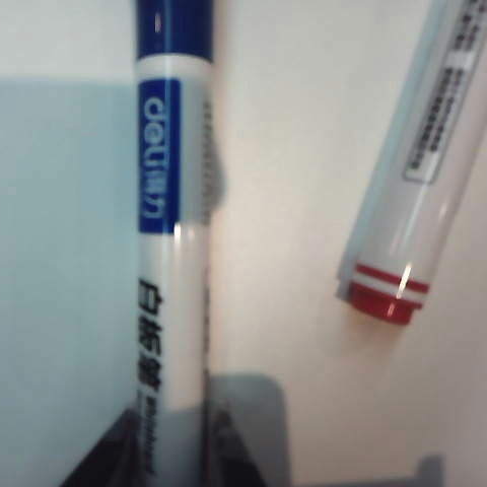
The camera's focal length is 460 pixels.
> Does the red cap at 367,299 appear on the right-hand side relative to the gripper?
yes
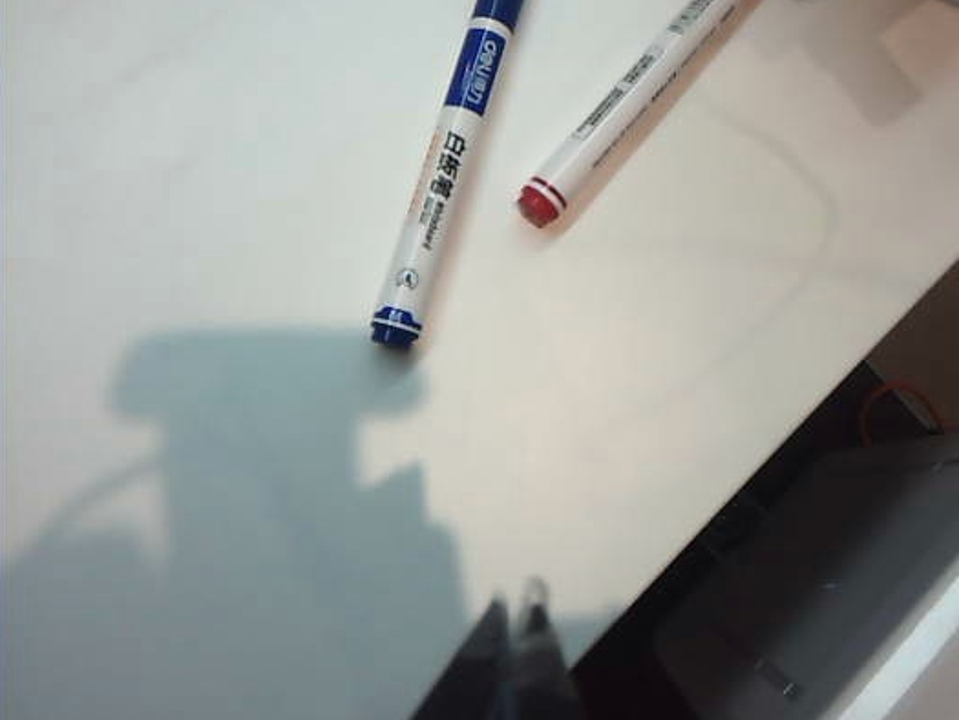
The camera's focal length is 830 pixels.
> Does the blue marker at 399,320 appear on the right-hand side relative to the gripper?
no
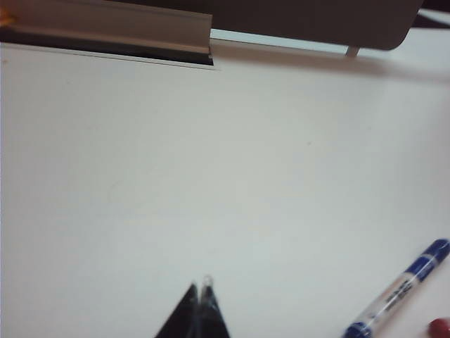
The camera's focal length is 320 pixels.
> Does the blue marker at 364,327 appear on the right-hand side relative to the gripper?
yes
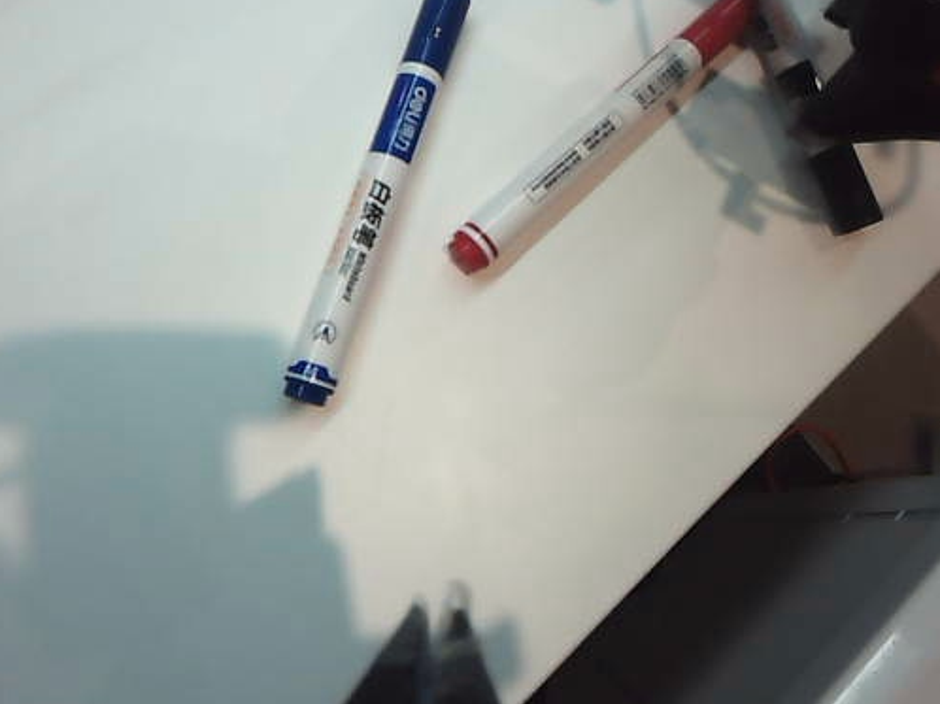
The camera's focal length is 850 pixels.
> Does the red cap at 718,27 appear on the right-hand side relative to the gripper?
yes
